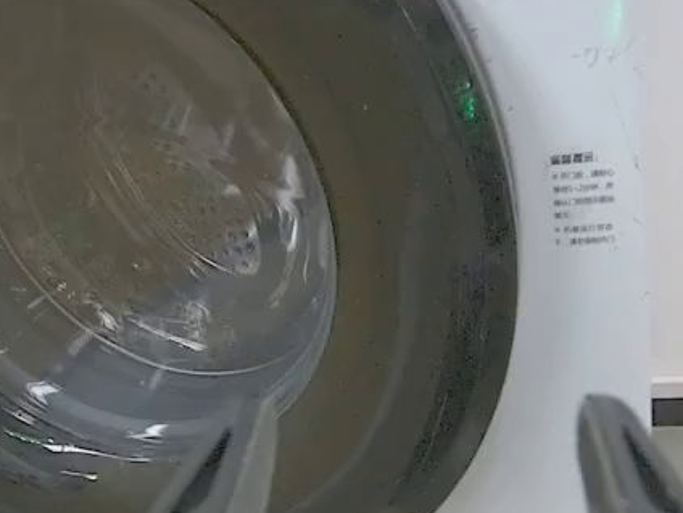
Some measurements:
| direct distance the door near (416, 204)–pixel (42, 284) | 29.9 centimeters. |
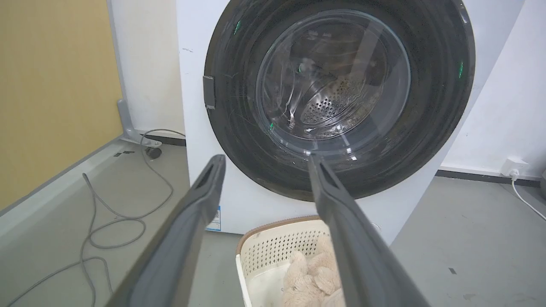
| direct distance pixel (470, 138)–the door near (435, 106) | 92.3 centimeters. |
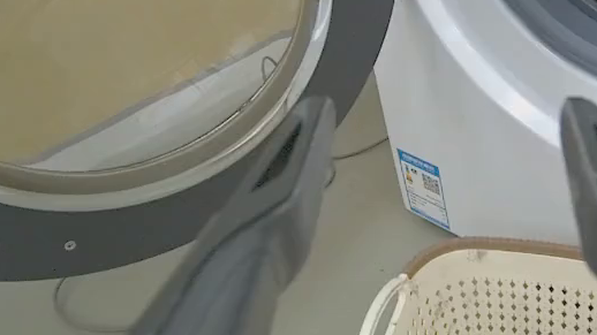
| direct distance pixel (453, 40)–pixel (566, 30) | 12.0 centimeters. |
